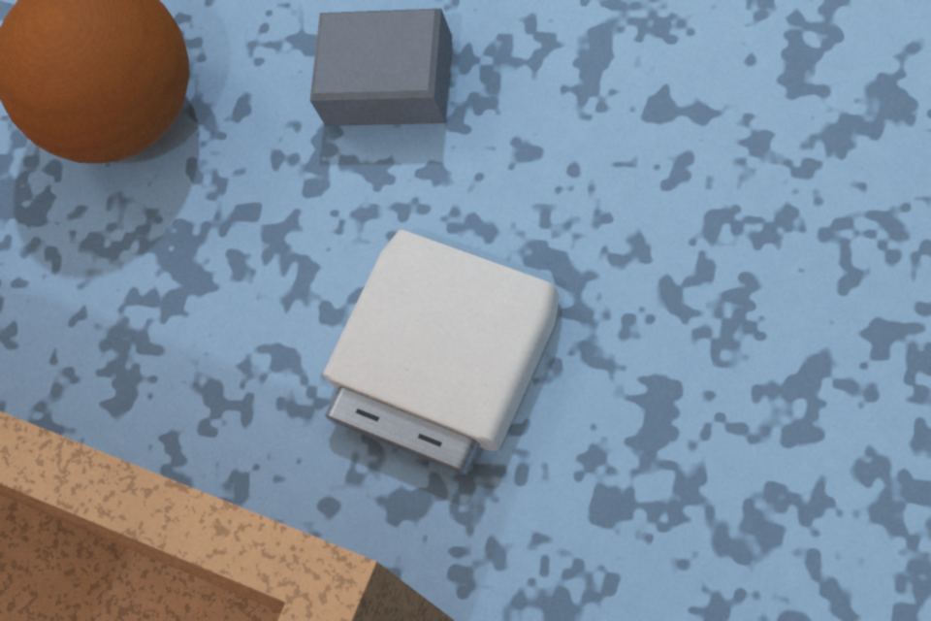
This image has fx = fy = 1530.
Less than 20 in between the lens and the block near (381, 67)?
Answer: Yes.
For this image, determine the depth of the spot at (503, 310). No need to be exact.
Answer: 13 in.
Please compare the ball near (92, 76) and the spot at (201, 564) and say which is nearer to the camera.
Answer: The spot at (201, 564).
Distance between the ball near (92, 76) and the spot at (503, 310) please
No need to be exact.
Answer: 4 in.
the plug near (439, 351) further than 20 in from cam
Answer: No.
